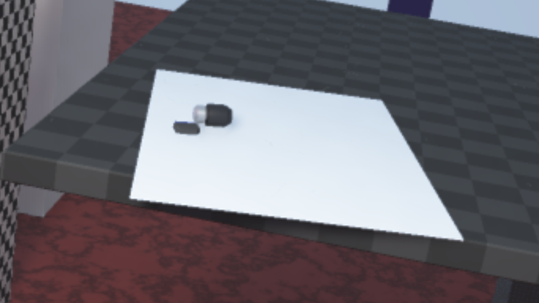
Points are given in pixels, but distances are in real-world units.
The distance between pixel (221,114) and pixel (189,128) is 4 cm.
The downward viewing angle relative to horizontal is 19 degrees.
